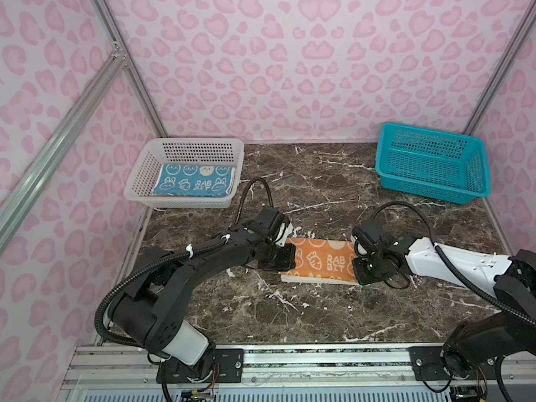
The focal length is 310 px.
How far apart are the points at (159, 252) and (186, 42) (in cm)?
71.0
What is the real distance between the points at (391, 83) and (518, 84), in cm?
38.2
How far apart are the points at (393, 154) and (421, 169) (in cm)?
11.6
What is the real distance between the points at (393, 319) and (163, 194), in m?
0.791
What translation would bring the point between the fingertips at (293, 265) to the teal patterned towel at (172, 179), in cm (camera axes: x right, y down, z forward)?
-42.2, -23.9, 18.5
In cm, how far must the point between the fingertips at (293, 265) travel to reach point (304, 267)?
3.3
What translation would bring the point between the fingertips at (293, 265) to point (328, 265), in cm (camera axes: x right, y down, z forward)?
9.9, 0.3, 1.0
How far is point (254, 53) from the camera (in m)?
0.991
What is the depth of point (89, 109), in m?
0.779
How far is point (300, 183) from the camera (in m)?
1.107
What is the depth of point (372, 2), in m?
0.881
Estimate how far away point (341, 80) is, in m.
1.069
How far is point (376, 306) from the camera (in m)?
0.837
